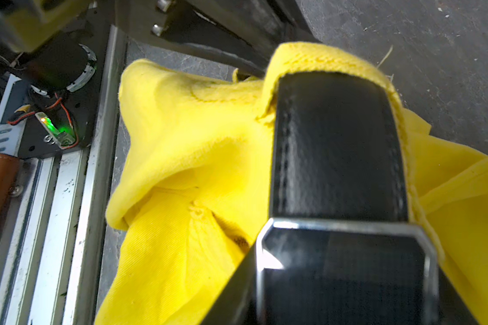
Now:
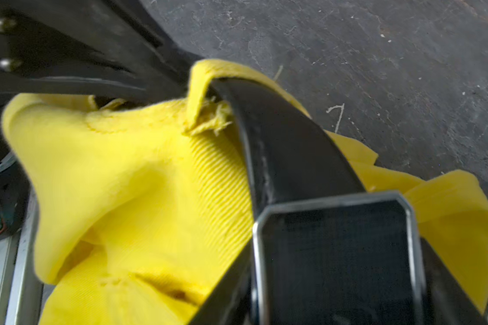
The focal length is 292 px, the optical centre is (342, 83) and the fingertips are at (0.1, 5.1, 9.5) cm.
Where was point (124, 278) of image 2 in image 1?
[204, 212]
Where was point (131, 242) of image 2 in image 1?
[209, 188]
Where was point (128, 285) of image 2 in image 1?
[206, 218]
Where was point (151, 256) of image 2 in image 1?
[222, 205]
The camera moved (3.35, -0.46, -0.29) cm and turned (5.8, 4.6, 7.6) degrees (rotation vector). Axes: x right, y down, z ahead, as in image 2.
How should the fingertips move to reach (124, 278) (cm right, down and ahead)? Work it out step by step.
In image 1: (204, 212)
Lens distortion: small
Without the rotation = (204, 212) rotated by (-5.8, -4.6, -7.6) degrees = (188, 276)
Parallax in x = 188 - 124 = 64 px
Pixels from centre = 188 - 342 = -154 px
Depth = (focal length · move right - pixels from centre · move ahead) / parallax = (292 · 3.35 - (-154) · (-0.29)) / 64 = (978.2 - 44.66) / 64 = 933.54 / 64 = 14.6 cm
Right of the camera ≈ -10.9 cm
Down from the camera ≈ 9.1 cm
From the fingertips = (right, down, depth) - fingertips = (-10.9, 9.1, 14.6) - (0.1, 5.1, 9.5) = (-11.0, 4.0, 5.1) cm
Between the fingers? no
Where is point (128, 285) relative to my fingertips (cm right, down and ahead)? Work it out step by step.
In image 1: (206, 218)
Lens distortion: small
Without the rotation = (206, 218) rotated by (-5.8, -4.6, -7.6) degrees = (191, 283)
Parallax in x = 191 - 128 = 63 px
Pixels from centre = 191 - 342 = -151 px
Depth = (focal length · move right - pixels from centre · move ahead) / parallax = (292 · 3.35 - (-151) · (-0.29)) / 63 = (978.2 - 43.79) / 63 = 934.41 / 63 = 14.8 cm
Right of the camera ≈ -10.9 cm
Down from the camera ≈ 9.6 cm
From the fingertips = (right, down, depth) - fingertips = (-10.9, 9.6, 14.8) - (0.1, 5.1, 9.5) = (-11.0, 4.5, 5.3) cm
Between the fingers? no
